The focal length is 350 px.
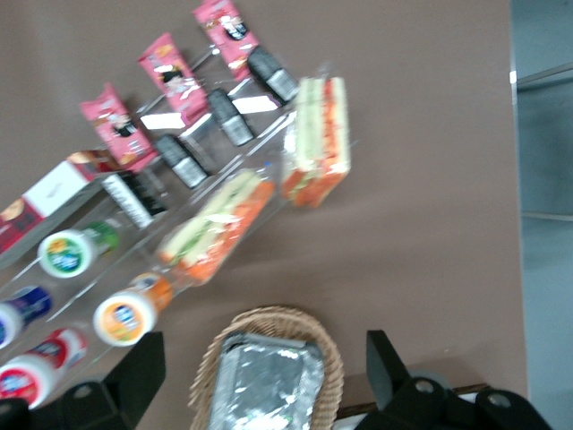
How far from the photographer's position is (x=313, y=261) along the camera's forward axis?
23.06 inches

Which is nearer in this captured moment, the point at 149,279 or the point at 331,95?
the point at 331,95

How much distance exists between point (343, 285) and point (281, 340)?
141 millimetres

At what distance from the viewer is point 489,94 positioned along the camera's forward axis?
0.560 m

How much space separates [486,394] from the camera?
0.090m

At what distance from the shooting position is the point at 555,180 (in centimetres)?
140.3

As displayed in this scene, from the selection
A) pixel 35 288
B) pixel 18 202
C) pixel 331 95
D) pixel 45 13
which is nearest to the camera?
pixel 331 95

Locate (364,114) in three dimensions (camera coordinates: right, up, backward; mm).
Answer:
(120, 164, -557)

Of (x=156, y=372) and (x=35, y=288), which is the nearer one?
(x=156, y=372)

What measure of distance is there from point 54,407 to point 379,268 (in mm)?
545

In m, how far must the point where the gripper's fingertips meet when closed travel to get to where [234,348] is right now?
0.401

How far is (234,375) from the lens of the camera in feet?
1.719

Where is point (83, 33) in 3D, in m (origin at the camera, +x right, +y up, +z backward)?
(-0.317, 0.279, -0.524)

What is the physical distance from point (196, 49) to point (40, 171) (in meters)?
0.317

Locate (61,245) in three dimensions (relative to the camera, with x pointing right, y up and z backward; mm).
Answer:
(-266, -35, -397)

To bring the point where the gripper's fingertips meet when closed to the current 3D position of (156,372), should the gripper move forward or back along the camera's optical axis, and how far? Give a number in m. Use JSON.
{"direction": "back", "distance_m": 0.023}

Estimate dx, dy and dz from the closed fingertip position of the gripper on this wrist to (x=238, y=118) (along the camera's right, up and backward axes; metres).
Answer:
(-0.052, 0.169, -0.258)

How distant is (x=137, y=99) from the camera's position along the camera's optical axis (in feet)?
1.770

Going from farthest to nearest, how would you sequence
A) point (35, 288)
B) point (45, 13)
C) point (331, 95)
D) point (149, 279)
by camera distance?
point (45, 13)
point (35, 288)
point (149, 279)
point (331, 95)

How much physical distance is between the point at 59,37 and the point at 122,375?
607mm

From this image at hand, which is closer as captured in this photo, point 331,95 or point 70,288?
point 331,95

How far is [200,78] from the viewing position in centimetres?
53.9

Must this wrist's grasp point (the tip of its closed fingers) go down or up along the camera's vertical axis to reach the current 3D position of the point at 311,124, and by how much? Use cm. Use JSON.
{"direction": "up", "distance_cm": 14.5}

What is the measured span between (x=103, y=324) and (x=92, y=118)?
11.58 inches

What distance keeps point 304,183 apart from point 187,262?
0.135 m

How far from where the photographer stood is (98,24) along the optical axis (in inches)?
20.60

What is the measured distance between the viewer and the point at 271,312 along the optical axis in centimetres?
55.4
